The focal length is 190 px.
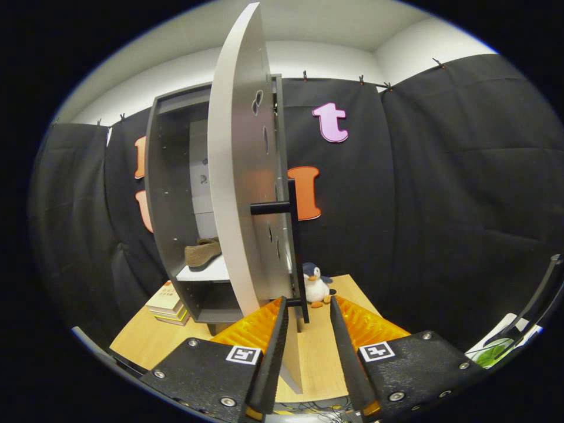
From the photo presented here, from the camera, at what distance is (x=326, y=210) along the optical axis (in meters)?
1.183

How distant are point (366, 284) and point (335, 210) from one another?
2.199ft

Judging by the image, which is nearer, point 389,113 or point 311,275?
point 311,275

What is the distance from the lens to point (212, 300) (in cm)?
69.8

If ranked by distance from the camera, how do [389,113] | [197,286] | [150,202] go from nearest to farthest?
1. [150,202]
2. [197,286]
3. [389,113]

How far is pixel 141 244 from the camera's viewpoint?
1018mm

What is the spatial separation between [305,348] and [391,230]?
102.6 cm

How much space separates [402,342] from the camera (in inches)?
2.31

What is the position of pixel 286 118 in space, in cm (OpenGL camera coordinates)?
(1.6, 70.0, -113.8)

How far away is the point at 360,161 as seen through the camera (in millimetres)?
1132

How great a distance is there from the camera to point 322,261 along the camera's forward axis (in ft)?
3.996

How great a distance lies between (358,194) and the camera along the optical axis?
45.33 inches

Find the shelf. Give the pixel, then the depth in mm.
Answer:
(210, 273), 524 mm

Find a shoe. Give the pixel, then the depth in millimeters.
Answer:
(202, 252), 571 millimeters

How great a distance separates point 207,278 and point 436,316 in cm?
130.4

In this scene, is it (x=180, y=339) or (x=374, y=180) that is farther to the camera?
(x=374, y=180)

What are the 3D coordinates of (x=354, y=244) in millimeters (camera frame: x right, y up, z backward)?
(473, -245, -1182)

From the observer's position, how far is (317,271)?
73.9 centimetres

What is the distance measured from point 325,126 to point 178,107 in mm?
927
